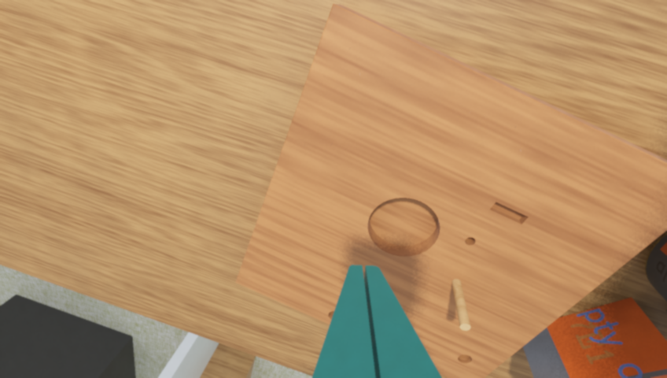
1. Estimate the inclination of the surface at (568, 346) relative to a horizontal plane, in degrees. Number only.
90
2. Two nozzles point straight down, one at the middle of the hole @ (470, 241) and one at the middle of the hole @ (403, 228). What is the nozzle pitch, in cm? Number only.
4
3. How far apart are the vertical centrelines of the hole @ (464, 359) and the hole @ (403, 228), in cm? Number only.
13
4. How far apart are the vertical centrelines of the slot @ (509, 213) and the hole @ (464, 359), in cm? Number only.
13
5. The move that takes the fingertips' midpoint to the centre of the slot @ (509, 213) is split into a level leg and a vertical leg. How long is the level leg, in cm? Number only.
8
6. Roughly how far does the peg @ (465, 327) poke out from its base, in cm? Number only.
4
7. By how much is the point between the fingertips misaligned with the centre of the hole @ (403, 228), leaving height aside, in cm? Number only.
5
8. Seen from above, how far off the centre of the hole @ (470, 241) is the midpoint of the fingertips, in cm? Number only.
7
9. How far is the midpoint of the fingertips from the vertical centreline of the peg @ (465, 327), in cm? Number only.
10
